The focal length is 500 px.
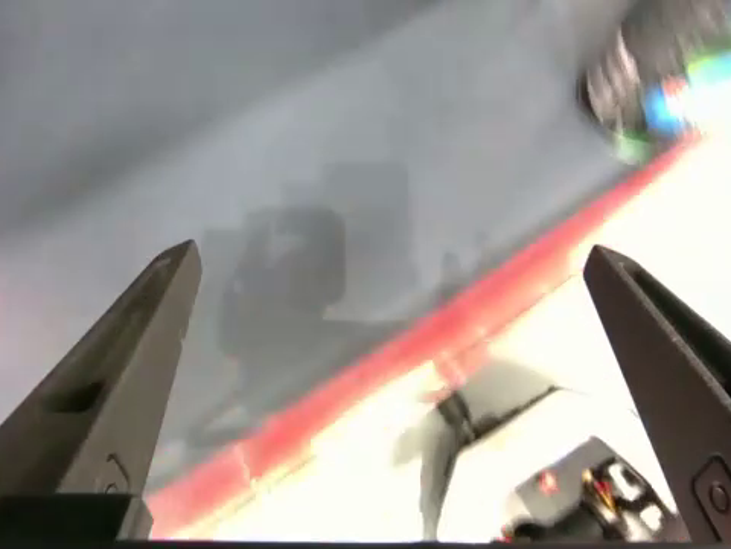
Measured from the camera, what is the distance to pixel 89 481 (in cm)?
6.9

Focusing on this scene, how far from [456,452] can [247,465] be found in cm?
87.5

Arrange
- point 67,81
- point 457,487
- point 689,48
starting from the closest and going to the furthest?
point 689,48, point 67,81, point 457,487

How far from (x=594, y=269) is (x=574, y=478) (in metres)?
0.933

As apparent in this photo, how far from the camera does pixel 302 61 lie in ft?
0.888

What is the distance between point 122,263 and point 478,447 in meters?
0.818

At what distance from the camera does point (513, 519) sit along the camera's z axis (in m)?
0.889

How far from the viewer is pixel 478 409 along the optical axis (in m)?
1.088

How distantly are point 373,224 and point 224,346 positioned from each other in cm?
8.9

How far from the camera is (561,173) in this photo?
0.252 m

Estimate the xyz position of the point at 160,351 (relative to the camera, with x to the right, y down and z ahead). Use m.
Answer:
(-0.041, 0.015, 0.098)

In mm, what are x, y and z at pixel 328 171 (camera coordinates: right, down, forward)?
(-19, -51, 250)

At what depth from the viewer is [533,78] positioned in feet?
0.884

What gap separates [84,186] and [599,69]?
265mm

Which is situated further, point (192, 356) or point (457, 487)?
point (457, 487)

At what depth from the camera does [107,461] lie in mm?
75

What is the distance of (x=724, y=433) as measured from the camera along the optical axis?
79 mm

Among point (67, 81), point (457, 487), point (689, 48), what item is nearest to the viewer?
point (689, 48)

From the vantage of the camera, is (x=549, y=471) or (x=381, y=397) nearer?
(x=381, y=397)

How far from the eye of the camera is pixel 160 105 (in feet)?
0.855

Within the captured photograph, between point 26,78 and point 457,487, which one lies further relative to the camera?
point 457,487

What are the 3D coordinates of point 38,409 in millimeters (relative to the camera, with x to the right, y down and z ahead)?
(-49, 20, 73)

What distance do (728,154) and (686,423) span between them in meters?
0.255
